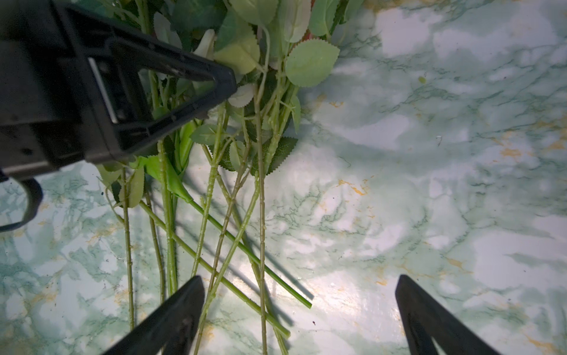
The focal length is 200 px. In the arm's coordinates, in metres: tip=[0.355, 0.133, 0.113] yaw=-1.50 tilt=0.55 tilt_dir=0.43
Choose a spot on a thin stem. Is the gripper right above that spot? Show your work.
Thin stem: pixel (148, 200)
Going straight down, the gripper lands at: (317, 234)
Gap right in the picture ≈ -0.207 m
Gap up in the picture ≈ 0.026 m
Picture right, in the arm's axes = (cos(yaw), sin(yaw)) = (cos(-1.50), sin(-1.50)) = (0.071, -0.997)
Picture up, in the arm's axes = (-sin(yaw), cos(yaw)) = (0.997, 0.071)
Move = gap right × picture right + gap up × picture up = -0.207 × (0.071, -0.997) + 0.026 × (0.997, 0.071) = (0.011, 0.208) m
Target = tip + move = (0.355, 0.133) + (0.011, 0.208) = (0.366, 0.341) m
Distance to move = √(0.011² + 0.208²) = 0.208 m
Lined up (within 0.02 m)? 0.208 ≥ 0.02, so no
